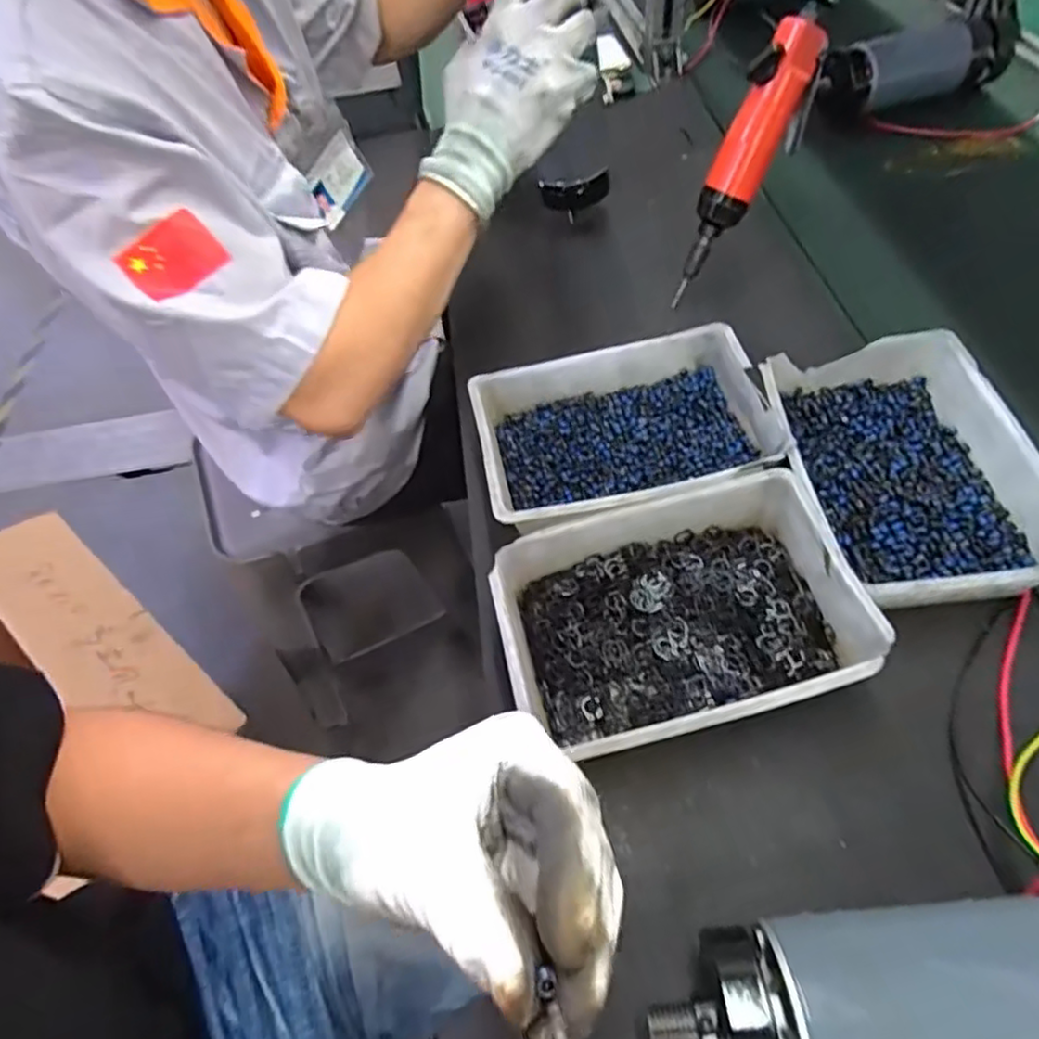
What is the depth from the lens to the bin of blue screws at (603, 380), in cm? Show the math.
Edges: (485, 479), (776, 414)
Actual span across the line of sight ≈ 21.9 cm
Span in pixels = √((776 − 485)² + (479 − 414)²) = 298 px
Focal length ≈ 650 px
Distance from the camera = focal length × actual span / span in pixels = 650 × 21.9 / 298 = 47.8 cm
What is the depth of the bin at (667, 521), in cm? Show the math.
Edges: (510, 685), (865, 587)
Actual span across the line of sight ≈ 22.1 cm
Span in pixels = √((865 − 510)² + (685 − 587)²) = 368 px
Distance from the camera = focal length × actual span / span in pixels = 650 × 22.1 / 368 = 39.0 cm
